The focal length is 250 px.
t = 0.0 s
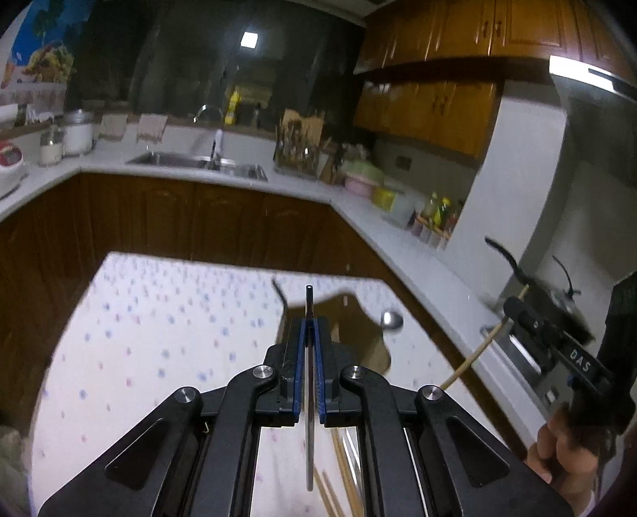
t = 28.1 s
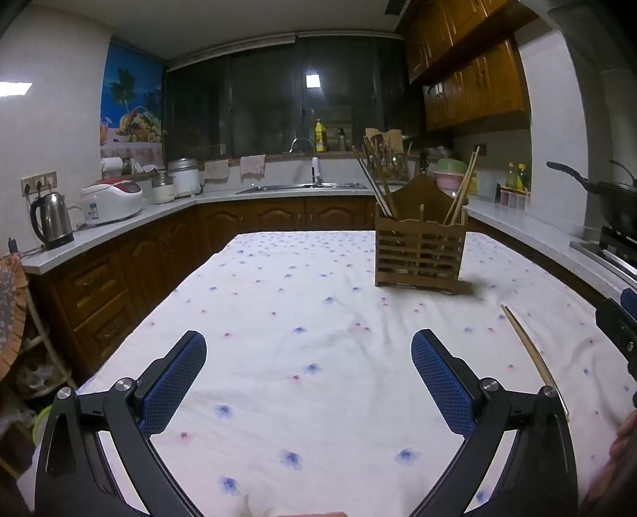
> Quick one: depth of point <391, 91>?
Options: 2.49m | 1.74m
1.74m
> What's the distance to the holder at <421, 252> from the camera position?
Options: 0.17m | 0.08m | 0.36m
0.36m
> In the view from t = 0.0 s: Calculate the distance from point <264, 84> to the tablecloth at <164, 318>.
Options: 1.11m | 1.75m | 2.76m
1.75m
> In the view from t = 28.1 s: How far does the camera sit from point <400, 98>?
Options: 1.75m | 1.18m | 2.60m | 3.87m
1.75m
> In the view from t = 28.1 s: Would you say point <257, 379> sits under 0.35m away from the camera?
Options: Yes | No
Yes
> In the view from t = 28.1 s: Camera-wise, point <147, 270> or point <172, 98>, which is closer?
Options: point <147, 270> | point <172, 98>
point <147, 270>
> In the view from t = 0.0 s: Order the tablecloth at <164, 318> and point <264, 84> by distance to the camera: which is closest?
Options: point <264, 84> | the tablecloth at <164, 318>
the tablecloth at <164, 318>
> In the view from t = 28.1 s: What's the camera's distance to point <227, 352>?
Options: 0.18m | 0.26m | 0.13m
0.26m
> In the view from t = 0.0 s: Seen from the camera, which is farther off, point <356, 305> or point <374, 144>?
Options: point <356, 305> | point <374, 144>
point <374, 144>
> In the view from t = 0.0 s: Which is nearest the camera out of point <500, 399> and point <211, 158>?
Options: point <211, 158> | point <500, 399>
point <500, 399>
